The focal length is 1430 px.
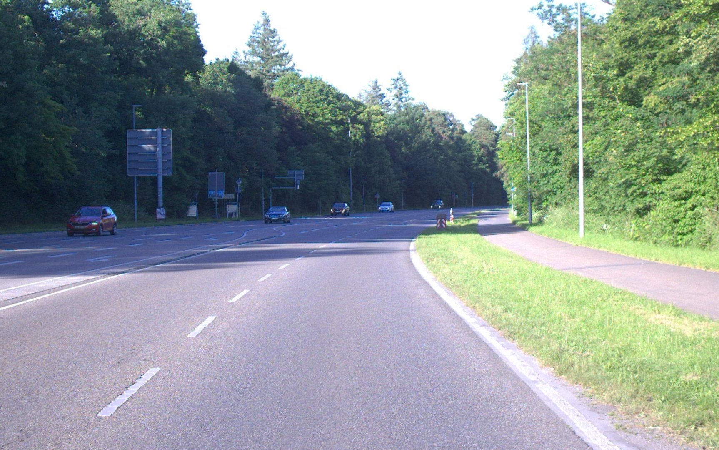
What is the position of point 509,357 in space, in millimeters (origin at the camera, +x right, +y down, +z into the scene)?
(1508, 1323, 14376)

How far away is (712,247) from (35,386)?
89.4ft

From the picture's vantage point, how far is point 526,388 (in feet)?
39.4

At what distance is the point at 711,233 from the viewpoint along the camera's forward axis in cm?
3724

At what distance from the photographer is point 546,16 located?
230 ft

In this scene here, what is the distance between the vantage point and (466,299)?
75.3 feet

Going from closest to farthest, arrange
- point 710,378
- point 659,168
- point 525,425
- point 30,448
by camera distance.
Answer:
point 30,448
point 525,425
point 710,378
point 659,168

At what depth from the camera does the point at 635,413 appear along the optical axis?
1040cm

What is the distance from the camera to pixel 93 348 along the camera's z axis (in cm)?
1488

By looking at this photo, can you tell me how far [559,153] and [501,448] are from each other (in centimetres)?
6905

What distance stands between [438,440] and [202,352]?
5.46 meters

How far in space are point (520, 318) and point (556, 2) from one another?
52.8 m

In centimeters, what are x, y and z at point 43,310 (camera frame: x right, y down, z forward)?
(-442, 118, 1993)

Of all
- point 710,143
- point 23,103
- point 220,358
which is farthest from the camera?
point 23,103

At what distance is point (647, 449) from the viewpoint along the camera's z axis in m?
9.15

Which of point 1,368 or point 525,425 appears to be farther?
point 1,368

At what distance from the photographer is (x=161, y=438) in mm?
9262

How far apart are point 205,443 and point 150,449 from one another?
427 mm

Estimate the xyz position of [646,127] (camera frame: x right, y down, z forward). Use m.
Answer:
(10.33, -3.47, 51.46)

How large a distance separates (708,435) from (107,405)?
4364 mm

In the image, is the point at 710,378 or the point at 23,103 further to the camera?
the point at 23,103

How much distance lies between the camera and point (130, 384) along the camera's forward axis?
11.9 meters

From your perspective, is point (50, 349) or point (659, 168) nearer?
point (50, 349)
